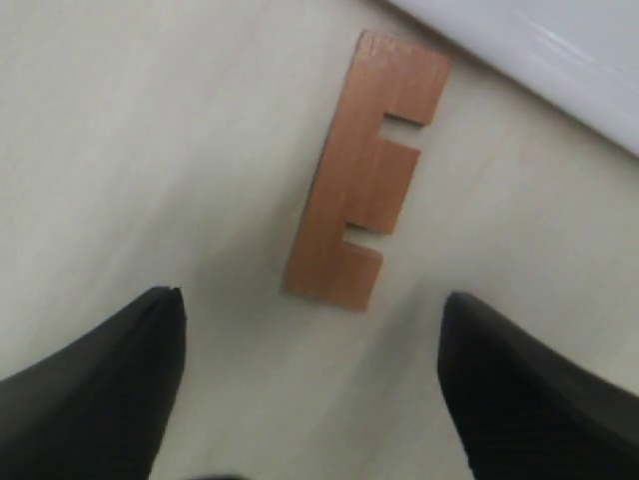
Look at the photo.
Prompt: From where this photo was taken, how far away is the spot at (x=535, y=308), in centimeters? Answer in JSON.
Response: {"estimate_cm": 14.9}

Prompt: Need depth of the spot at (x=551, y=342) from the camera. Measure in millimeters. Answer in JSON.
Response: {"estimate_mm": 151}

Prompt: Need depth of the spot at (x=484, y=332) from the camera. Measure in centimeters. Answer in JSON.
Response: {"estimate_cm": 9.5}

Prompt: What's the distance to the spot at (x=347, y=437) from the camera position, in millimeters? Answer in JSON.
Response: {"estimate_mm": 159}

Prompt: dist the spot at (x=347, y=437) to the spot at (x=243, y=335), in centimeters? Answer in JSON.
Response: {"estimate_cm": 4.8}

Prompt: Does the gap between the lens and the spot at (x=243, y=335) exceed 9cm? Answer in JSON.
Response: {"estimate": true}

